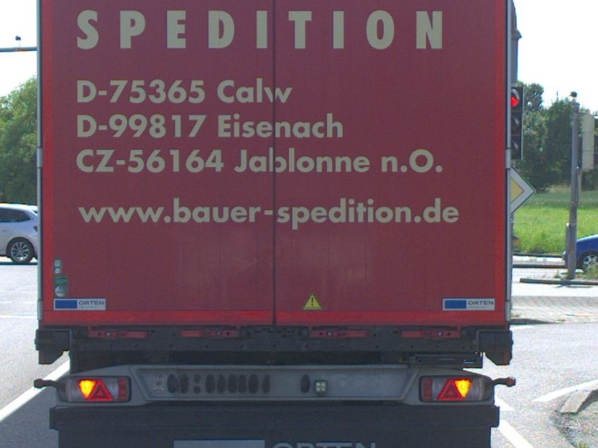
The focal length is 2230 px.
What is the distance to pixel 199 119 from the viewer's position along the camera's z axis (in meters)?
11.8

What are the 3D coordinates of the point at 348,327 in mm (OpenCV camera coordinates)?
(265, 547, 11897)

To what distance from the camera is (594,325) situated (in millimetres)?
29989

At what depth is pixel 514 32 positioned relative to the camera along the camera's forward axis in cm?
1186

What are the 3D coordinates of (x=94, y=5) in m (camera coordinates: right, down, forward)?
(-1.08, -1.15, 11.87)

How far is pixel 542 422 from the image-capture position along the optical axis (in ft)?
54.8

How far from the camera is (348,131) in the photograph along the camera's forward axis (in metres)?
12.1

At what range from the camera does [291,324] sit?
11911 mm

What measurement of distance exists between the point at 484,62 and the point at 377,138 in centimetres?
70

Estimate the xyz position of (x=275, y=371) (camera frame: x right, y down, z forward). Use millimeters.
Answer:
(-149, 925, 14087)

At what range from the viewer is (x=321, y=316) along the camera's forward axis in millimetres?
11922

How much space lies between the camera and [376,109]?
39.5ft

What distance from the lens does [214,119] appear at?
11845 millimetres

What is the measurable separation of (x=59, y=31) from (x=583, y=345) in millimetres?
15128
